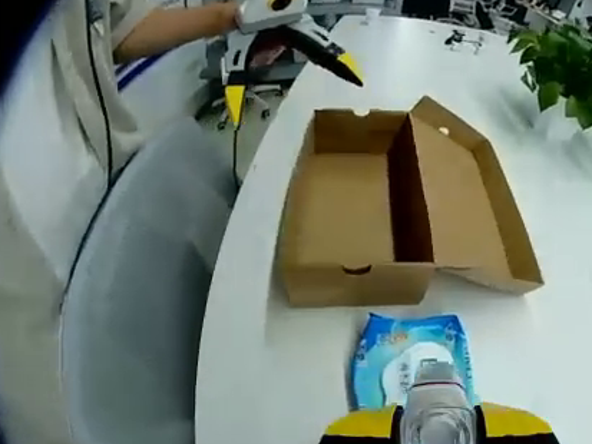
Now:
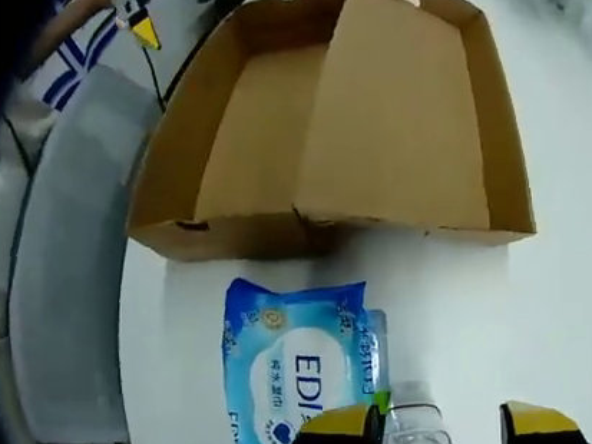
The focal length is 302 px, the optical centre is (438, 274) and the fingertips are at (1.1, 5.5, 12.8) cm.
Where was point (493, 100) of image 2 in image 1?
[504, 204]
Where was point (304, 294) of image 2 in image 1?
[421, 321]
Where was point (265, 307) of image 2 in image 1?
[396, 329]
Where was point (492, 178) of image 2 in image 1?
[509, 247]
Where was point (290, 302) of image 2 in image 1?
[413, 326]
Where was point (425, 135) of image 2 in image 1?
[473, 225]
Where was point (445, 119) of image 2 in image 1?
[478, 216]
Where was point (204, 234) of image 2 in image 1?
[355, 277]
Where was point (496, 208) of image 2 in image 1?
[515, 269]
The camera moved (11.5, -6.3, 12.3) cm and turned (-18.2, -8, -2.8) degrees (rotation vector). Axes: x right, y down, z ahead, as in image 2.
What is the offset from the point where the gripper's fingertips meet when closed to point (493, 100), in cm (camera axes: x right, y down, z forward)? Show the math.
Same point in image 1: (504, 204)
Lens distortion: large, but it has little effect on this depth
Corrected for the turn = (504, 204) rotated by (18.2, 8, 2.8) degrees = (570, 90)
Parallax in x = 570 - 493 = 77 px
Pixels from centre = 570 - 438 = 132 px
Depth = (focal length × move right - pixels from centre × move ahead) / parallax = (302 × 11.5 - 132 × 12.3) / 77 = (3473 - 1623.6) / 77 = 1849.4 / 77 = 24.0 cm
Right of the camera ≈ 5.1 cm
Down from the camera ≈ -15.8 cm
From the fingertips = (right, down, depth) - fingertips = (5.1, -15.8, 24.0) - (1.1, 5.5, 12.8) = (4.0, -21.3, 11.2) cm
Between the fingers? no
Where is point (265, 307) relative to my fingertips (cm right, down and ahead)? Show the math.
Same point in image 1: (396, 329)
Lens distortion: too large to triangulate
Estimated depth ≈ 18.0 cm
Right of the camera ≈ -11.7 cm
Down from the camera ≈ 2.2 cm
From the fingertips = (right, down, depth) - fingertips = (-11.7, 2.2, 18.0) - (1.1, 5.5, 12.8) = (-12.8, -3.3, 5.2) cm
Between the fingers? no
